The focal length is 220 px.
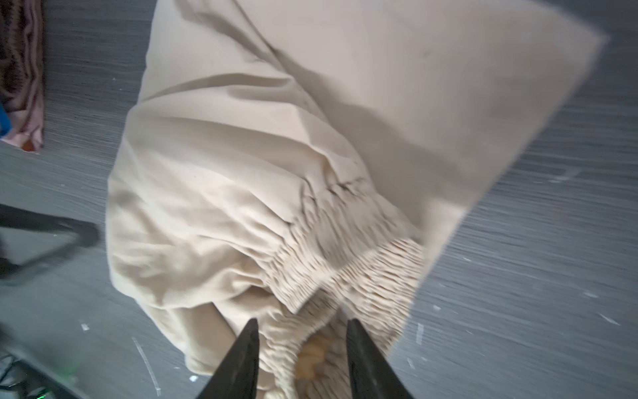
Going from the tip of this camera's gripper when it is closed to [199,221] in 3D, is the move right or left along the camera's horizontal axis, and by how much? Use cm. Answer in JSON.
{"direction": "left", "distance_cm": 7.6}

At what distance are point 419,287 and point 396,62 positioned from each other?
151mm

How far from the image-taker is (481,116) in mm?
140

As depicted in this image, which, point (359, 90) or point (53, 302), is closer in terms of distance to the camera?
point (359, 90)

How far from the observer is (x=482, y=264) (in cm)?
15.4

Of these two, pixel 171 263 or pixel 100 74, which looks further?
pixel 100 74

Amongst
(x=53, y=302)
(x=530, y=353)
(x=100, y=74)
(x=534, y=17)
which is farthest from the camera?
(x=53, y=302)

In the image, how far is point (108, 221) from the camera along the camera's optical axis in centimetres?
18.8

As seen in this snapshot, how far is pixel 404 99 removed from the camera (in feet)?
0.49

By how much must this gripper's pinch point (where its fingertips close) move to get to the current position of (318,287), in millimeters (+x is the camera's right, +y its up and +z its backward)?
(7, -1, -48)

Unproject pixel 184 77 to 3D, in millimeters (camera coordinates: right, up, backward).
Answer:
(-96, 89, -173)

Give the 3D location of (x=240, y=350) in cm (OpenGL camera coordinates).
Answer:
(-2.2, -4.6, -7.3)

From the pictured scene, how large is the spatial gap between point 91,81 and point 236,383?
32.4 centimetres

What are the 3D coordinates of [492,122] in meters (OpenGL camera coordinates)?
(0.115, 0.046, -0.139)

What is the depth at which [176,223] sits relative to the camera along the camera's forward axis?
0.16 meters

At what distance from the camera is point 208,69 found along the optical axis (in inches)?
6.48

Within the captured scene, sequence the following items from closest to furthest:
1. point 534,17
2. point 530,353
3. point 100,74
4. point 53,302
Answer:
point 534,17, point 530,353, point 100,74, point 53,302

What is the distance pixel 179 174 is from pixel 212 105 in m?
0.05

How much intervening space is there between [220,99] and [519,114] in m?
0.19

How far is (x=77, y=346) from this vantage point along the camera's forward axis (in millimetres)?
328

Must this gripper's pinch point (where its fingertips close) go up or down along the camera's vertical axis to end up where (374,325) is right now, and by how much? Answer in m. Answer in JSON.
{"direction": "down", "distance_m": 0.026}

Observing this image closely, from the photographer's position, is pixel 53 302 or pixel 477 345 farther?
pixel 53 302

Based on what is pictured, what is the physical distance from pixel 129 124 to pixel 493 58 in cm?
26.2

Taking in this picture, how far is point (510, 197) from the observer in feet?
0.47

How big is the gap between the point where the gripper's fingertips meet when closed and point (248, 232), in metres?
0.07

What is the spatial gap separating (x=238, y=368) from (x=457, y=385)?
0.19 m

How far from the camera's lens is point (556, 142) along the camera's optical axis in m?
0.13
